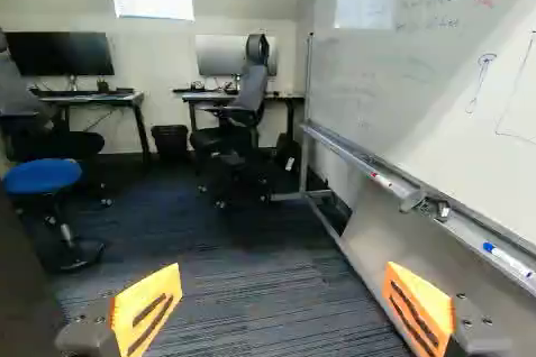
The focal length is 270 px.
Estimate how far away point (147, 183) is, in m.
2.590
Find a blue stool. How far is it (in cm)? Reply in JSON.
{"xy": [38, 181], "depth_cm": 126.9}
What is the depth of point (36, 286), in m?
0.980
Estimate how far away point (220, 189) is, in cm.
248.6
